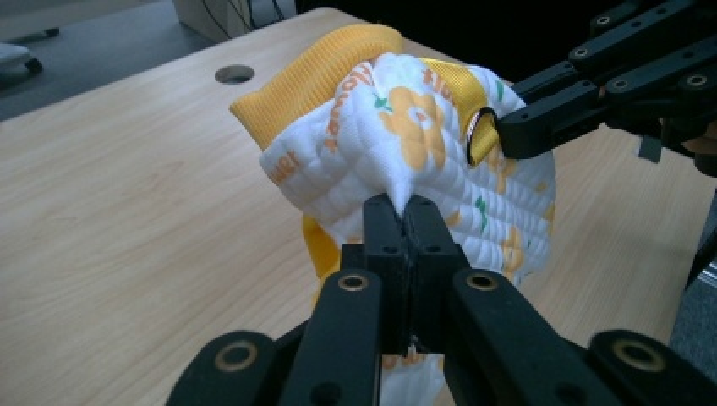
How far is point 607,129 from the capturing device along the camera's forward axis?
1.376ft

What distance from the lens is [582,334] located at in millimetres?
257

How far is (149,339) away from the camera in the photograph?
0.246m

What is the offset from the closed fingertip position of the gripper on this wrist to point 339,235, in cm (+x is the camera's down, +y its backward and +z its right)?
(0.4, -1.9, -1.7)

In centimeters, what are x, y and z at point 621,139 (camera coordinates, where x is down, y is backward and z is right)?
(-7.2, -40.9, 29.5)

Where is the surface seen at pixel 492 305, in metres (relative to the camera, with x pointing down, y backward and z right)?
(0.017, -0.062, 0.023)

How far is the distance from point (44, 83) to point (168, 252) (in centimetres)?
157.3

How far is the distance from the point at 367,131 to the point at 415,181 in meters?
0.019

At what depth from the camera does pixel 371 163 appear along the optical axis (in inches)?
3.99

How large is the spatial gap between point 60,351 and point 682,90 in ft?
1.177

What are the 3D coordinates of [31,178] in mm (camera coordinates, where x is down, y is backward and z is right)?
(-23, -339, -305)

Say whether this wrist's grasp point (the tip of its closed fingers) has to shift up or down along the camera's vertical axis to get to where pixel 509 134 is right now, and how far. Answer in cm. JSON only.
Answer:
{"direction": "up", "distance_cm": 3.7}

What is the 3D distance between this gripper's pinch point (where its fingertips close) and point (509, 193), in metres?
0.085

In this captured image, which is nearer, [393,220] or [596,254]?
[393,220]

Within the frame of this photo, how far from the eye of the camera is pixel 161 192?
0.334 metres

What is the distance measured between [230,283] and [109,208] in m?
0.140

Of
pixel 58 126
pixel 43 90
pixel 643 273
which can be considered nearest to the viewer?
pixel 643 273

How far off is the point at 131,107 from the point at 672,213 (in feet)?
1.867

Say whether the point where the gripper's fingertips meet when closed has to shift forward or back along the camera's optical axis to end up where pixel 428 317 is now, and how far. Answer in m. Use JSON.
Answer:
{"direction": "back", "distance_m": 0.036}

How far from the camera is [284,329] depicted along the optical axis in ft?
0.837

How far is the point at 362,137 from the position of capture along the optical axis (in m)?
0.102

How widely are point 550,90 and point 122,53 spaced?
1855 mm

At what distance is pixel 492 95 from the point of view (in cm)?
15.4

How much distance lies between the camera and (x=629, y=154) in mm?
392

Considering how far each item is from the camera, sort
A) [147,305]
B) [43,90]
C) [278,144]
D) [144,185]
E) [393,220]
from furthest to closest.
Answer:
[43,90], [144,185], [147,305], [278,144], [393,220]

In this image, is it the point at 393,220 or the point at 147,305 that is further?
the point at 147,305
